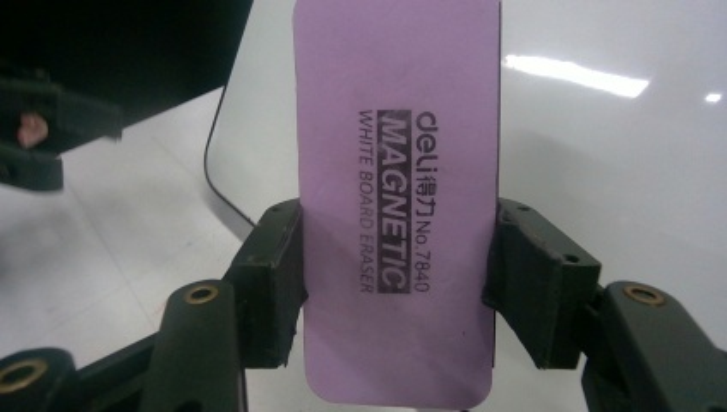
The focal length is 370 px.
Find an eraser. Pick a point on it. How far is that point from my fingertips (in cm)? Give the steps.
Where the fingertips would meet: at (392, 227), depth ≈ 11.2 cm
Eraser: at (396, 57), depth ≈ 8.7 cm
Forward = object depth − fingertip depth = 8.7 − 11.2 = -2.5 cm
Right of the fingertips ≈ -0.1 cm
Down from the fingertips ≈ -4.1 cm
Straight-line distance = √(forward² + right² + down²) = √((-2.5)² + (-0.1)² + (-4.1)²) = 4.8 cm
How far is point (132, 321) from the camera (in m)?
0.247
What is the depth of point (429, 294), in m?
0.094
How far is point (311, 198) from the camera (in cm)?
9.5
